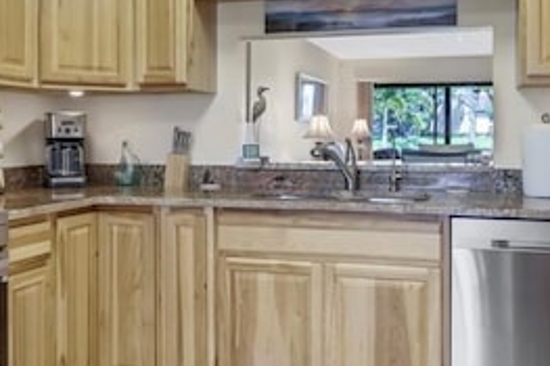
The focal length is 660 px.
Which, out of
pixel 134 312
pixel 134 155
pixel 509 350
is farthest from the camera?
pixel 134 155

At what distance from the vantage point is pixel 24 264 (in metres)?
2.42

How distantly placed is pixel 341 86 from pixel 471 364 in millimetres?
1419

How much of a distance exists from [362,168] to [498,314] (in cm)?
100

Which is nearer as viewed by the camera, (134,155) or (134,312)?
(134,312)

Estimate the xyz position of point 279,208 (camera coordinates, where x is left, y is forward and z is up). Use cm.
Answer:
(-2, 263, -10)

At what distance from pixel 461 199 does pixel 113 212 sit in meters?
1.47

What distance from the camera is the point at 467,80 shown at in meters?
3.00

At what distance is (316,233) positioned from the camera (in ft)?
8.55

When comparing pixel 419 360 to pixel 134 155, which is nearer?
pixel 419 360

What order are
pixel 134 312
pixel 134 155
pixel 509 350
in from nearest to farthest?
pixel 509 350, pixel 134 312, pixel 134 155

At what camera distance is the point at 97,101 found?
11.7 feet

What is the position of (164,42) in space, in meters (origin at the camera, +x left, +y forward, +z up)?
(0.52, 3.09, 0.66)

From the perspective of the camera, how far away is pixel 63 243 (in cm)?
264

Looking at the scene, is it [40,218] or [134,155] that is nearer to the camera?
[40,218]

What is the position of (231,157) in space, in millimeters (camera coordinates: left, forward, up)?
(220, 3340, 128)

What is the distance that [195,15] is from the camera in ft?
10.2

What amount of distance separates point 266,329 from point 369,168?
923 mm

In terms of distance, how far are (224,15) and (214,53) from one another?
0.20 m

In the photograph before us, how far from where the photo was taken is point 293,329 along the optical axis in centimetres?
266

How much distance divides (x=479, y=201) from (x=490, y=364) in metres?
0.62

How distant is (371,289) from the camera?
2546 millimetres

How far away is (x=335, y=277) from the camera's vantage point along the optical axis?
2.59 m
